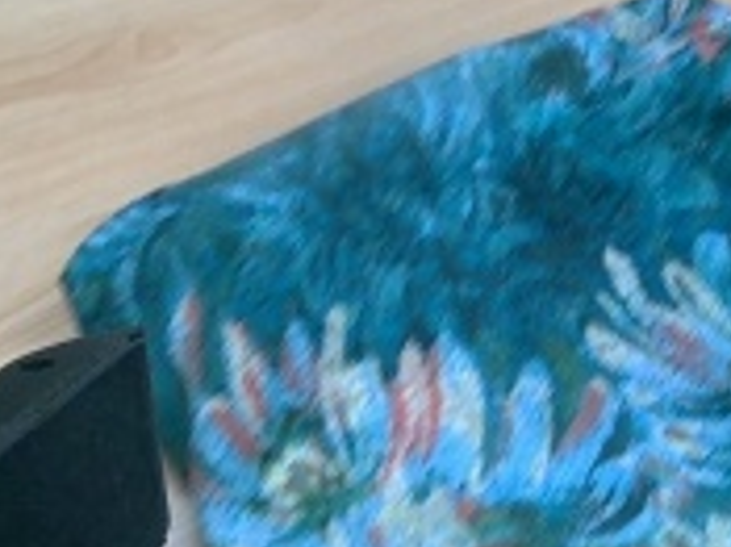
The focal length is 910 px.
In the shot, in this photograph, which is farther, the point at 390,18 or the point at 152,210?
the point at 390,18

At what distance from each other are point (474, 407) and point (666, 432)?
0.144ft

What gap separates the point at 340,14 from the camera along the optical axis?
0.30 metres

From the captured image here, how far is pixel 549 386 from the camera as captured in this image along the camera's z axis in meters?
0.20

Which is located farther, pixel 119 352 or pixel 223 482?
pixel 223 482

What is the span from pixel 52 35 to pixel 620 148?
0.539 ft

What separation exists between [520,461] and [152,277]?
0.08 m

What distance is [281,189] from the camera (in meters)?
0.19

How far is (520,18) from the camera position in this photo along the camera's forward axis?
1.043 feet

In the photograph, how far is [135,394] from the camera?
0.09 meters

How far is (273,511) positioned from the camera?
0.17 meters

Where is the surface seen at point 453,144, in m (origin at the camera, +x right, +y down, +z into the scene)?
(0.022, -0.032, 0.224)

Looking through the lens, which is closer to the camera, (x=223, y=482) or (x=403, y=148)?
(x=223, y=482)

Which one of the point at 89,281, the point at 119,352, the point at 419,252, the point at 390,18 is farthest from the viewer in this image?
the point at 390,18

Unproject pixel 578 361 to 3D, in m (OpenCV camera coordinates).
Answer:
(0.049, 0.020, 0.204)

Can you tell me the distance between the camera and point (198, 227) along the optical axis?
0.18 meters

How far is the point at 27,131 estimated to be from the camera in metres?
0.25

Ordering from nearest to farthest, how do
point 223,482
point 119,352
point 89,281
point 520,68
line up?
point 119,352 → point 223,482 → point 89,281 → point 520,68

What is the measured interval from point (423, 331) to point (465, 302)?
14 mm

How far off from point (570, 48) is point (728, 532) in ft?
0.46

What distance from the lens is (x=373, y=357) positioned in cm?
19.3

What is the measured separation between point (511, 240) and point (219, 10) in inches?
5.19

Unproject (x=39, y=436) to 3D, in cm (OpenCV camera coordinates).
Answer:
(-2.5, 1.3, 7.5)
